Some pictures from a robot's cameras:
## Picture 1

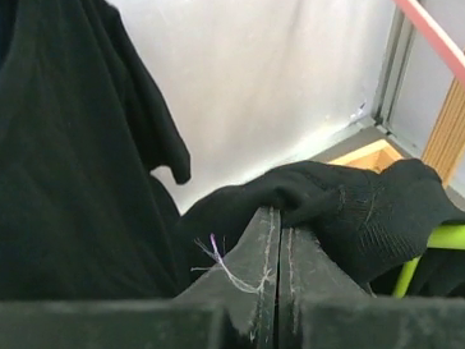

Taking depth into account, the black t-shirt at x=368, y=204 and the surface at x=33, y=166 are 18.7 cm apart.
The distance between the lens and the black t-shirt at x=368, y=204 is 13.4 cm.
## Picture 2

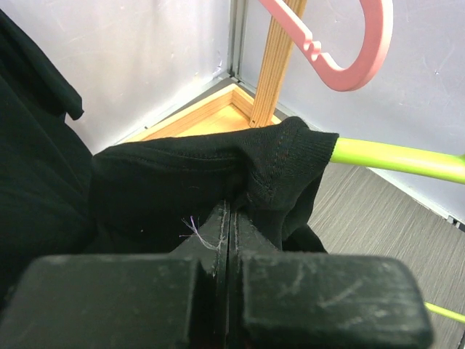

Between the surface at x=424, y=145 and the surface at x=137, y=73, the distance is 60.3 cm.
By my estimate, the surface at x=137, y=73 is 57.8 cm from the camera.
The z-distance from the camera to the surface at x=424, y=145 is 57.4 cm.
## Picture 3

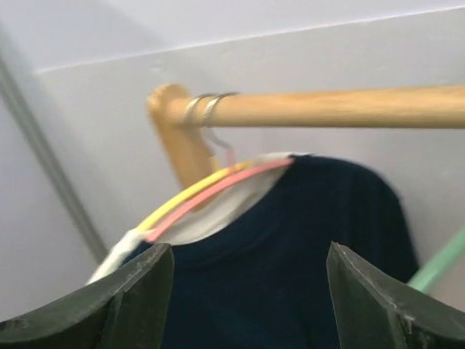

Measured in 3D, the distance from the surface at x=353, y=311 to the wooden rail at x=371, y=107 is 19.8 cm.
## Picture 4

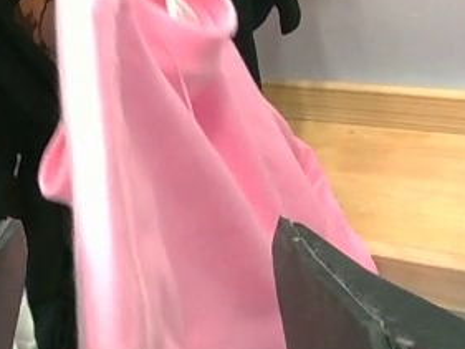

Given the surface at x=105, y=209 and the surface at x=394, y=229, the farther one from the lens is the surface at x=394, y=229.
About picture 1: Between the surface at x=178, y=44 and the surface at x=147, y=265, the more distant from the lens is the surface at x=178, y=44.
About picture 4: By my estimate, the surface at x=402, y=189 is 66.5 cm from the camera.
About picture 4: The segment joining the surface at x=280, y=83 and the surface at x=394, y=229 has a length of 22.4 cm.
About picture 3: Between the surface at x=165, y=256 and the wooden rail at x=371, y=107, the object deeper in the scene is the wooden rail at x=371, y=107.
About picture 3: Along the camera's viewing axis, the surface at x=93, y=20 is 66.1 cm out.
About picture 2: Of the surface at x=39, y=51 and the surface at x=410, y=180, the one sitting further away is the surface at x=410, y=180.
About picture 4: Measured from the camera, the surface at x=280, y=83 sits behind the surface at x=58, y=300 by 25.3 cm.
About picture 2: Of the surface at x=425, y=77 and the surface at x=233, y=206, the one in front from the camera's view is the surface at x=233, y=206.
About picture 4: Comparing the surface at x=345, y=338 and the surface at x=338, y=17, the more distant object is the surface at x=338, y=17.
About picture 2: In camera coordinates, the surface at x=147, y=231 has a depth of 16.6 cm.
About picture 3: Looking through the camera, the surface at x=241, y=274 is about 41.4 cm away.
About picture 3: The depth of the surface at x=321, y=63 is 51.6 cm.
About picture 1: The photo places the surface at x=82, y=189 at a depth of 31.0 cm.
